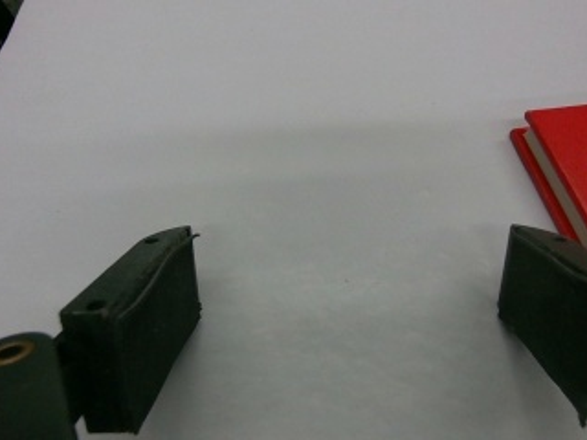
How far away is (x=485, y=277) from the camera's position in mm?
102

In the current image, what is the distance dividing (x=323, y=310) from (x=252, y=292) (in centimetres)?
1.9

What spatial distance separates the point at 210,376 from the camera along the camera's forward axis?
9.5cm

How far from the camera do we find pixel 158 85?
5.69 inches

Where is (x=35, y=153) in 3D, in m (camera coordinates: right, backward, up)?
(-0.082, -0.131, 0.021)

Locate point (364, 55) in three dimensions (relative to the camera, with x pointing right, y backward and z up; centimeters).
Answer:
(2.7, -14.8, 6.2)

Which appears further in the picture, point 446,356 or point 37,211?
point 37,211

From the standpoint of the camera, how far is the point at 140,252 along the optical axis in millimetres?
79

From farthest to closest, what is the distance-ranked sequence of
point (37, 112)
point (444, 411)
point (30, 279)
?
point (37, 112) → point (30, 279) → point (444, 411)

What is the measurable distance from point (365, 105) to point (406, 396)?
92 mm

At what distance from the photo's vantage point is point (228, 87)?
0.14 metres

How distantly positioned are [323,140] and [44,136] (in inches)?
3.59

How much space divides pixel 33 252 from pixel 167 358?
6.3 cm

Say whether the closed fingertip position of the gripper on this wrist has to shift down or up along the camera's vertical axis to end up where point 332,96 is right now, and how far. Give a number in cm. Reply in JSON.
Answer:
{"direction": "up", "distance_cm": 5.1}

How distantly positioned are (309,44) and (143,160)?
0.08 m

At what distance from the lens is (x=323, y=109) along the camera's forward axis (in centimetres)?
13.5

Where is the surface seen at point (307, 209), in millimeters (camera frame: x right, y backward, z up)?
(4, -116, 3)

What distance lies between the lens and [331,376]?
9.3 centimetres

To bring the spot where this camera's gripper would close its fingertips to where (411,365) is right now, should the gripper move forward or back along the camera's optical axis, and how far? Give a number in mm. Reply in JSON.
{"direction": "back", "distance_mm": 20}

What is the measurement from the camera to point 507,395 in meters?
0.09

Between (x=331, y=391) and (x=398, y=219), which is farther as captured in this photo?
(x=398, y=219)

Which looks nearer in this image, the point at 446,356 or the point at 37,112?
the point at 446,356

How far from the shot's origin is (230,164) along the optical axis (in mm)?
126

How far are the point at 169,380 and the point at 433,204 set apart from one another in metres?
0.08

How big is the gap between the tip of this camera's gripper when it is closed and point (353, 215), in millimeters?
9

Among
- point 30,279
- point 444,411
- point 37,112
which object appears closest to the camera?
point 444,411

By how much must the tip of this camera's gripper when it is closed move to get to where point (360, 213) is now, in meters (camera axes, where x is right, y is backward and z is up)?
(0.002, -0.001, 0.009)
